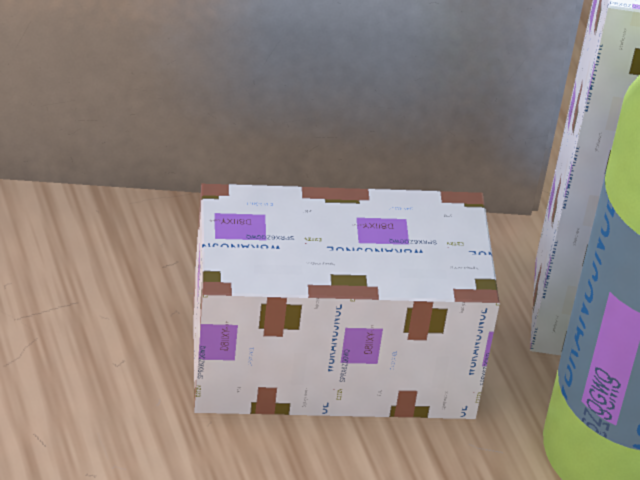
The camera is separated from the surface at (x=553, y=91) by thirty-eight inches.
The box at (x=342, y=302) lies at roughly thirty-four inches from the camera.
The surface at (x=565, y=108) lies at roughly forty-three inches from the camera.
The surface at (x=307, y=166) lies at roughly forty inches from the camera.
